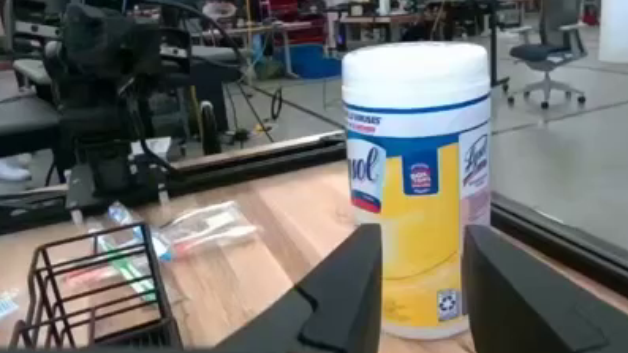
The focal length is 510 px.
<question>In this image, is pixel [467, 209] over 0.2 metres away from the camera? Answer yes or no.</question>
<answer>yes</answer>
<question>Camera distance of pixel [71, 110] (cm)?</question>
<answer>around 66.2 centimetres</answer>
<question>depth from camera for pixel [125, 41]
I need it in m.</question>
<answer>around 0.510 metres</answer>
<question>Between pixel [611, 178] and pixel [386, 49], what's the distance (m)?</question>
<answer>around 2.959 metres</answer>
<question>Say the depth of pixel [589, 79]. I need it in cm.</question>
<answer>around 513.2 centimetres</answer>
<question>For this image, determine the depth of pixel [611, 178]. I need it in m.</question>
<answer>around 2.807 metres</answer>
